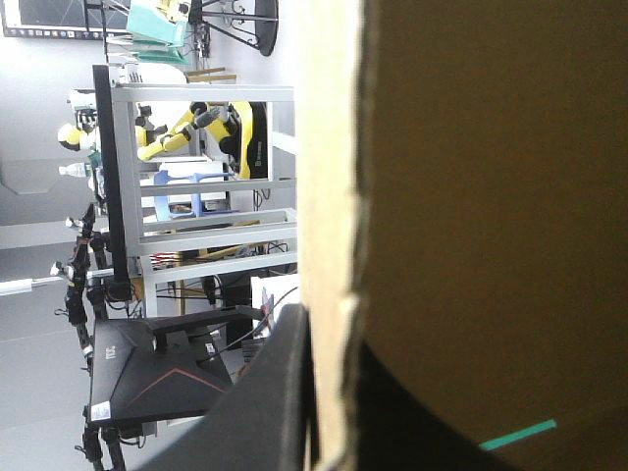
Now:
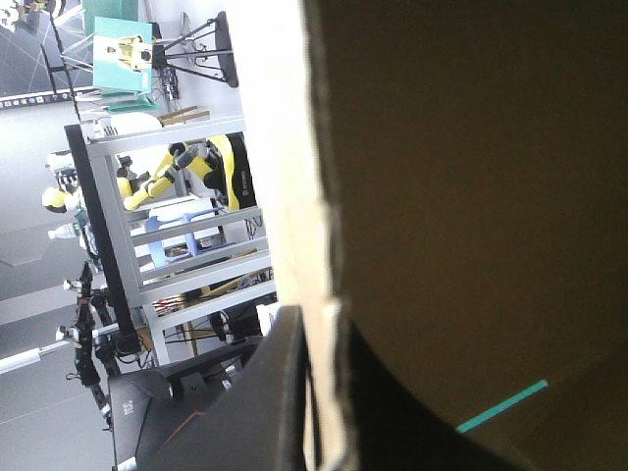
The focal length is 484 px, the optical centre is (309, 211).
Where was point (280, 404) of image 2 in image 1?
on the gripper
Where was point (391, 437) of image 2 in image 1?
on the gripper
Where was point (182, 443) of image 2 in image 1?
on the gripper
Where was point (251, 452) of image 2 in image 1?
on the gripper
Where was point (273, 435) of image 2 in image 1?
on the gripper
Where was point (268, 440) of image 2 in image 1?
on the gripper
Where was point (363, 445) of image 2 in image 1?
on the gripper
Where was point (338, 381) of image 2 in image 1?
on the gripper
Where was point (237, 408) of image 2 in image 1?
on the gripper
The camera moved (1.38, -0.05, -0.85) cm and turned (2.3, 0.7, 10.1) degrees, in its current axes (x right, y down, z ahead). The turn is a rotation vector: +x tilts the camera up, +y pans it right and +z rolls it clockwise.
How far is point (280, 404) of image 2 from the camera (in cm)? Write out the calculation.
Same point in image 1: it moves with the camera, so can't triangulate
Depth ≈ 7.4 cm
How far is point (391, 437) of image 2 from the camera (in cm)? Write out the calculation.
Same point in image 1: it moves with the camera, so can't triangulate
Depth ≈ 6.5 cm
